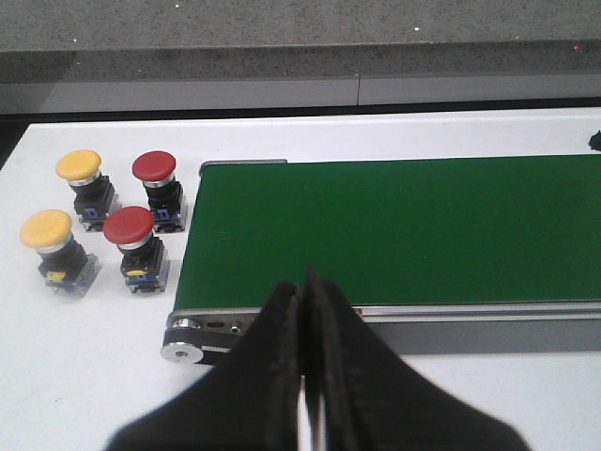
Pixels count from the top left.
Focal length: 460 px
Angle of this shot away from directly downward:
41°
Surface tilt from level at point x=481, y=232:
0°
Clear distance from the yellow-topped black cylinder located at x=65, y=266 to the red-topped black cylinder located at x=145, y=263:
3 centimeters
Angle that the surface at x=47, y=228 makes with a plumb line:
87°
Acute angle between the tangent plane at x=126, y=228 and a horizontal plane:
1°
